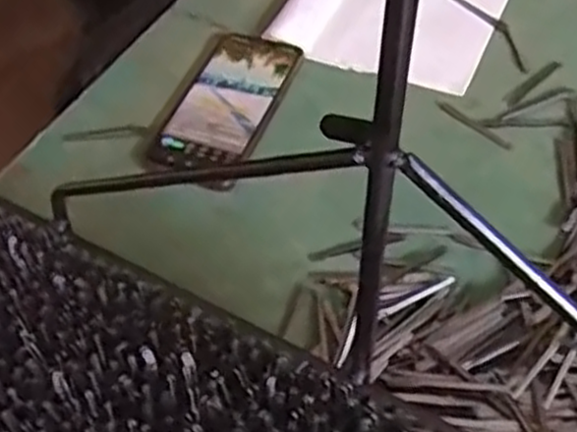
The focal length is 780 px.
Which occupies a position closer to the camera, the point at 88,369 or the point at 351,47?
the point at 88,369

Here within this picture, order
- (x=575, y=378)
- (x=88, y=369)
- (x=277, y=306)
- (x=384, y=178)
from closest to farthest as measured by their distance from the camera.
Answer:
(x=384, y=178) → (x=88, y=369) → (x=575, y=378) → (x=277, y=306)

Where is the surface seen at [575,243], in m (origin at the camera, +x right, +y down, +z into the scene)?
(0.189, 0.018, 0.524)

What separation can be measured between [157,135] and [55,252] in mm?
191

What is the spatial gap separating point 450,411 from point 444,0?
397 mm

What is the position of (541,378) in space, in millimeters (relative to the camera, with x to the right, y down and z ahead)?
(146, 94, 458)

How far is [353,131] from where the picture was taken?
27.8 cm

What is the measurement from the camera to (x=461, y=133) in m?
0.603

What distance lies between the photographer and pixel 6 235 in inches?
17.57

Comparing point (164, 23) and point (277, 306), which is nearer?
point (277, 306)

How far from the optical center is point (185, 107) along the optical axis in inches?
24.22

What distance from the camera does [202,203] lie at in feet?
1.795

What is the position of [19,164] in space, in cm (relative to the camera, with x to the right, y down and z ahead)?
(-21.0, -4.0, 59.7)

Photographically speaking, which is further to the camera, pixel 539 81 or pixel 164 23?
pixel 164 23

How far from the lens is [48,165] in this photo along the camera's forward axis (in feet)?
1.966

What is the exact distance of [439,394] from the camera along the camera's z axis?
0.457 metres

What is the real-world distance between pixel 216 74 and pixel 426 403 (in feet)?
1.047

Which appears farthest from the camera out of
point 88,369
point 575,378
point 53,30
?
point 53,30

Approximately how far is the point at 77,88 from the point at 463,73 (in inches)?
12.64

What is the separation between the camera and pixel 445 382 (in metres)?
0.463

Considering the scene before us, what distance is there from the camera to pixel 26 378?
38.4 centimetres

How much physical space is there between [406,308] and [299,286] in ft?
0.235

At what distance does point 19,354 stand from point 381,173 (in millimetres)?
219
